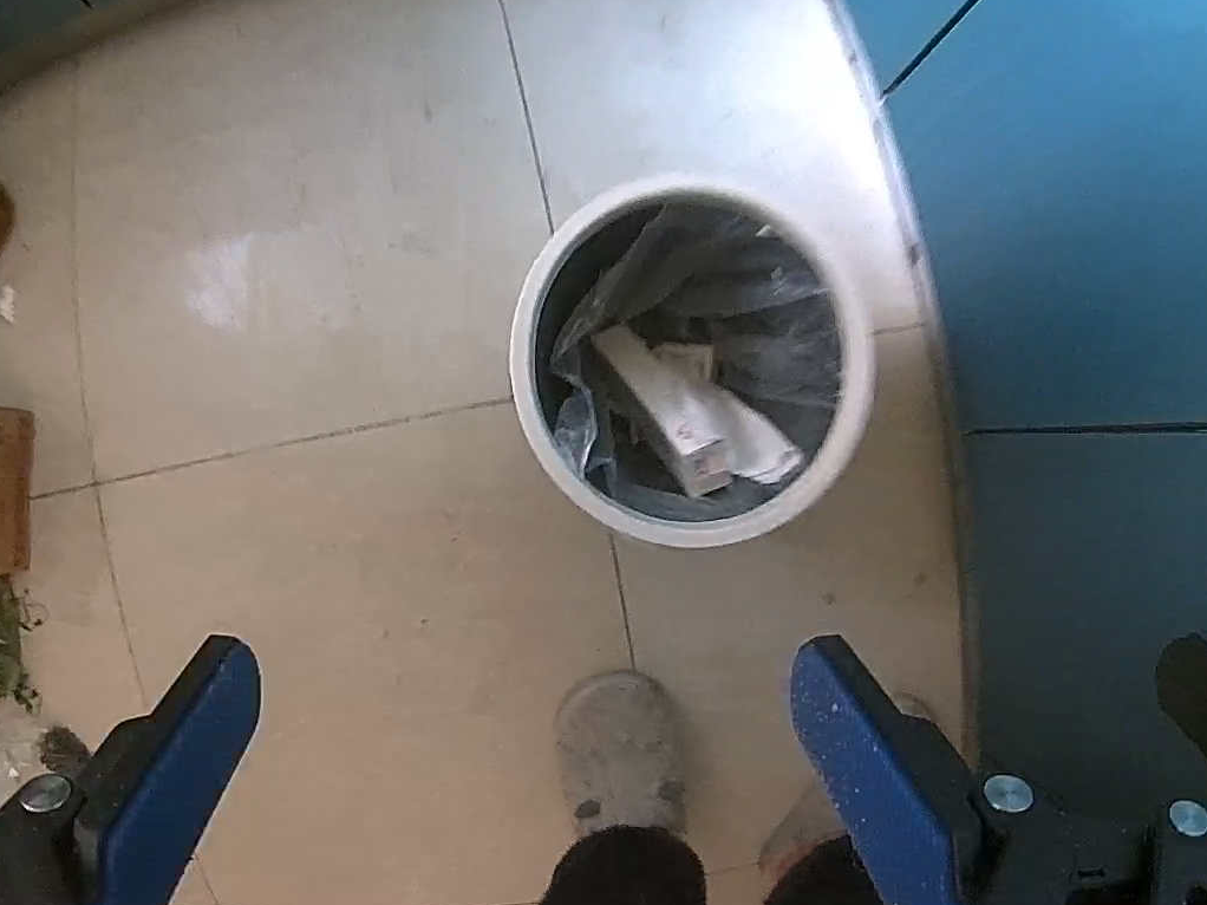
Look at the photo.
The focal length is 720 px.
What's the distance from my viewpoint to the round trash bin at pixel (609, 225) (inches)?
19.5 inches
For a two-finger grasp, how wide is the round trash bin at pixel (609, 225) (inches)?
10.2 inches
